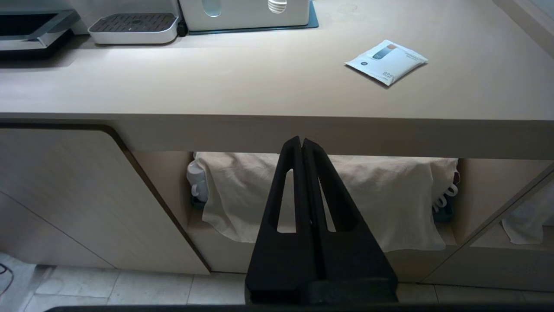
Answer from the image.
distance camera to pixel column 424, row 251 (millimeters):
857
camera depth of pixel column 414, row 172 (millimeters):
737
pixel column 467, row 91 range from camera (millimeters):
476
